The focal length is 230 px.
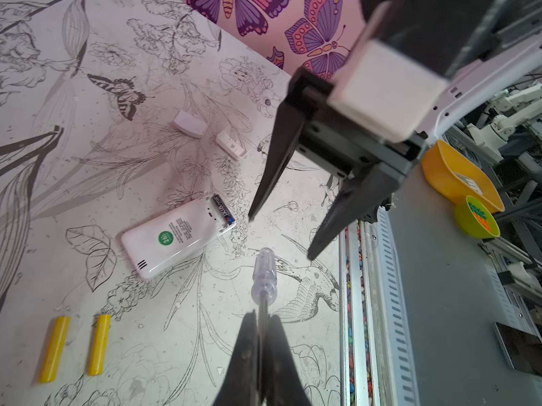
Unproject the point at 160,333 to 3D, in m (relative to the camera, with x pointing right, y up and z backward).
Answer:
(-0.110, -0.121, -0.225)

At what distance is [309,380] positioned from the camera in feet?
0.902

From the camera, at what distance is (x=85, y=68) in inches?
12.59

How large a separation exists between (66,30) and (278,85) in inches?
15.95

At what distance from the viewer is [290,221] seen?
1.229 ft

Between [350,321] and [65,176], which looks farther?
[350,321]

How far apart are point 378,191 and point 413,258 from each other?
409 millimetres

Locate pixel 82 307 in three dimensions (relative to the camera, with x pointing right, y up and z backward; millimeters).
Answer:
(-174, -90, -205)

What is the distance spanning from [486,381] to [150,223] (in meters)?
0.594

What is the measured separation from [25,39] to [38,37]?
0.056ft

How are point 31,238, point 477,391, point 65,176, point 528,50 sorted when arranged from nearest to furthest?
point 31,238 < point 65,176 < point 528,50 < point 477,391

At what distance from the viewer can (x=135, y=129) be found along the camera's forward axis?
1.033 feet

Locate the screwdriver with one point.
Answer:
[265, 277]

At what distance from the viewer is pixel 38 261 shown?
7.99 inches

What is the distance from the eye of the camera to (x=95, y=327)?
20.3 centimetres

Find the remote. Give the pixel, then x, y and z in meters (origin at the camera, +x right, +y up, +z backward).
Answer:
(174, 239), at (-0.110, -0.038, -0.255)

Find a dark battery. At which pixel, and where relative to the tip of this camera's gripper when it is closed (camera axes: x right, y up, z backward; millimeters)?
[223, 210], offset (-60, 39, -213)

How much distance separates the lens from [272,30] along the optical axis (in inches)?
23.69

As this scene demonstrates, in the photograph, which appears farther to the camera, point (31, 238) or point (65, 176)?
point (65, 176)

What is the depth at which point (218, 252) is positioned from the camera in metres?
0.293
